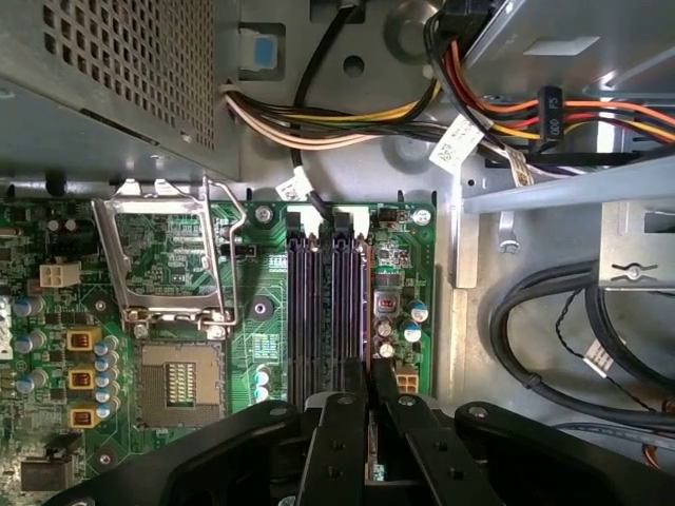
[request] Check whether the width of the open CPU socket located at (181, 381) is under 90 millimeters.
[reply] yes
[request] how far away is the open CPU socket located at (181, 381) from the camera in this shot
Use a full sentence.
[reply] Measured from the camera, the open CPU socket located at (181, 381) is 7.7 inches away.
